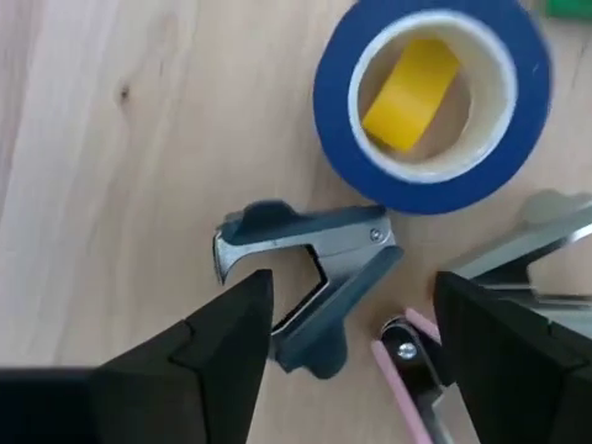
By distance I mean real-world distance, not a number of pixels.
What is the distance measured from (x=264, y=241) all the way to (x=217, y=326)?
41 mm

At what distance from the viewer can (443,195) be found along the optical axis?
10.7cm

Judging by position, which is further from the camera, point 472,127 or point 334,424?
point 334,424

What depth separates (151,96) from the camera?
0.421ft

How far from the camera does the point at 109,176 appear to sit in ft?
0.424

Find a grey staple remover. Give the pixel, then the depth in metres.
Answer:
(349,247), 0.116 metres

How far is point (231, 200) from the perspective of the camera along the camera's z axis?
0.428 feet

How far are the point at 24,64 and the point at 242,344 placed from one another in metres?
0.114

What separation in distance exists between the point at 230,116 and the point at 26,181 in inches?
2.61

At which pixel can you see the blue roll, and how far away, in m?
[433,104], 0.112 m

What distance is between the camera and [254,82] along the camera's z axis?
0.129 meters

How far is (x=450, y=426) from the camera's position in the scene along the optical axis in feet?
0.446

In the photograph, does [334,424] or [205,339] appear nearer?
[205,339]

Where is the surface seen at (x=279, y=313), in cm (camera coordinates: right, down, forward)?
(-0.5, 3.0, 13.3)

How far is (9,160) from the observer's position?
128 millimetres

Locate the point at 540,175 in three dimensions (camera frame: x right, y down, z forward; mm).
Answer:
(85, -16, 132)

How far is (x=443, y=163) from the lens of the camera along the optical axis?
0.110 m

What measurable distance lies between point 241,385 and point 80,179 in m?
0.089

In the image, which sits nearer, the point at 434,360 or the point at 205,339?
the point at 205,339
